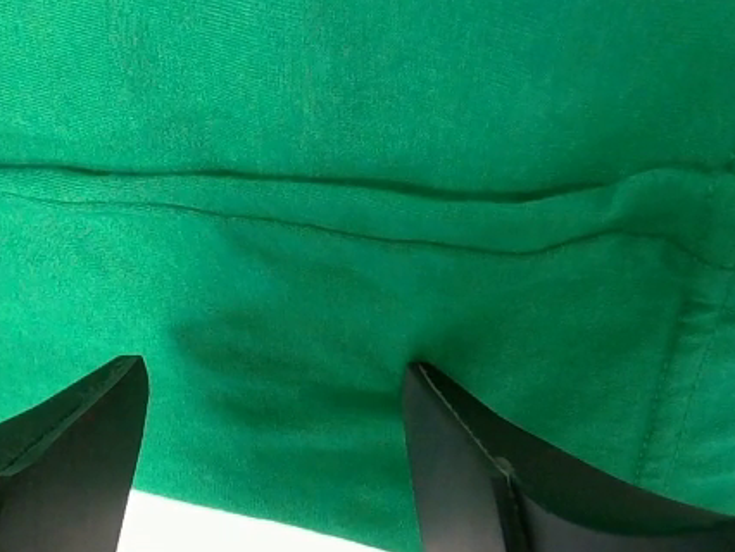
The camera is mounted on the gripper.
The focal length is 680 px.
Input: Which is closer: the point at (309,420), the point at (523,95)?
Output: the point at (523,95)
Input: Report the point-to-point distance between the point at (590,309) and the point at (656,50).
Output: approx. 4.7 cm
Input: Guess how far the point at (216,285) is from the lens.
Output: approx. 14.5 cm
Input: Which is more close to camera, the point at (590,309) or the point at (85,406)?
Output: the point at (85,406)
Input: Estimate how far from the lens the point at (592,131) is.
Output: approx. 11.6 cm
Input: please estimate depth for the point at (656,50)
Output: approx. 10.9 cm
